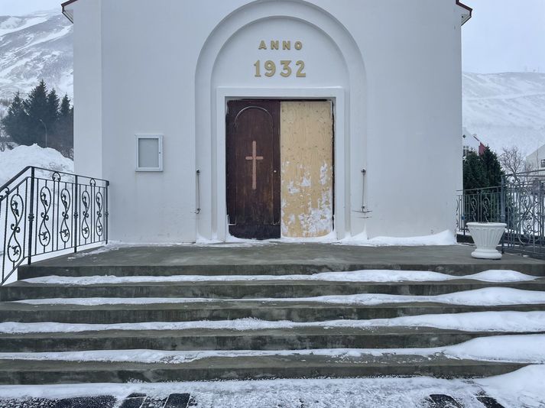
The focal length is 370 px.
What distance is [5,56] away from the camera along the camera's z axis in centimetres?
7288

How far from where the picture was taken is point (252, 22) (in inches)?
271

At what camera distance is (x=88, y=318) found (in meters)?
3.70

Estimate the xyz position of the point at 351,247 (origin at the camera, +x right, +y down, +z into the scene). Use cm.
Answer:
(129, 70, 606)

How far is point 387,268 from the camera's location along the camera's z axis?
4.45 metres

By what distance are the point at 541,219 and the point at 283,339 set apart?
394cm

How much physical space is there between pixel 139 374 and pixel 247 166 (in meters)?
4.43

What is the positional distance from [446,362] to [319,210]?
4.03 metres

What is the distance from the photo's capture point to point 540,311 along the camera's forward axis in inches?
152

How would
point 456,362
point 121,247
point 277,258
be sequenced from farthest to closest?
point 121,247 > point 277,258 > point 456,362

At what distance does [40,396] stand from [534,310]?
15.2ft

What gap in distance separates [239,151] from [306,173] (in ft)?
4.33

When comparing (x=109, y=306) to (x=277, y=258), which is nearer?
(x=109, y=306)

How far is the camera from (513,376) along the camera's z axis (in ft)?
10.3

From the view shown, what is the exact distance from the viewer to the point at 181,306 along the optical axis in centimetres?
379

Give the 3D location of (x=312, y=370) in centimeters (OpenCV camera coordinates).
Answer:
(34, 140, 315)

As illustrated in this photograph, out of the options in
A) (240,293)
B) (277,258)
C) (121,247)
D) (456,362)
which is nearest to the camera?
(456,362)

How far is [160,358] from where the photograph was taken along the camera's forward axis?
129 inches

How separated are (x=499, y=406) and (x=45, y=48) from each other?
95.5 meters

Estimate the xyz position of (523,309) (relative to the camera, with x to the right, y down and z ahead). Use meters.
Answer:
(2.59, 1.08, 3.84)

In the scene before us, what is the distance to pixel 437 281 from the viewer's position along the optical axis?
4195 mm

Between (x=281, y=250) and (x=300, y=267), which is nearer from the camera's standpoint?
(x=300, y=267)
